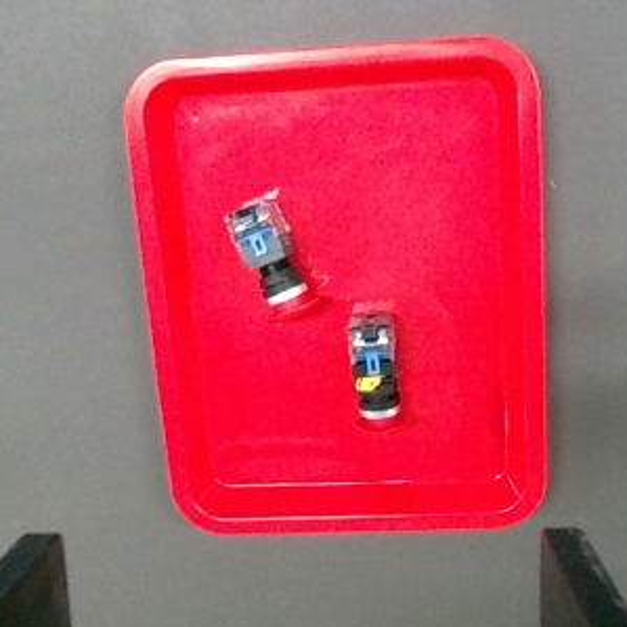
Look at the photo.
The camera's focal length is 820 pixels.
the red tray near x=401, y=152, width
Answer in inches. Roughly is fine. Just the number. 10
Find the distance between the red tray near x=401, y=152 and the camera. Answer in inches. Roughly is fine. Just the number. 21
